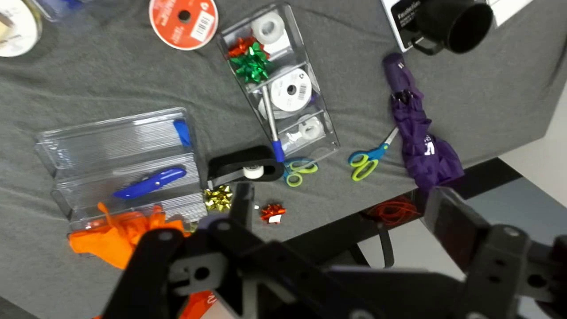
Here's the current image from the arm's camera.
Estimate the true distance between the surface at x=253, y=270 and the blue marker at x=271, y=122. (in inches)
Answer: ~22.5 inches.
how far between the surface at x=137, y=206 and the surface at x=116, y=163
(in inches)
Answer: ~3.7 inches.
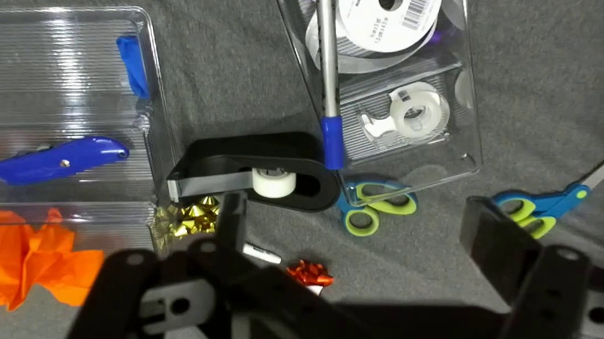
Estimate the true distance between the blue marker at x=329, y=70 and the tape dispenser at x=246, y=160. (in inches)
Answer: ~4.5 inches.
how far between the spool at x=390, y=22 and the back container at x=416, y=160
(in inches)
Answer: ~6.4 inches.
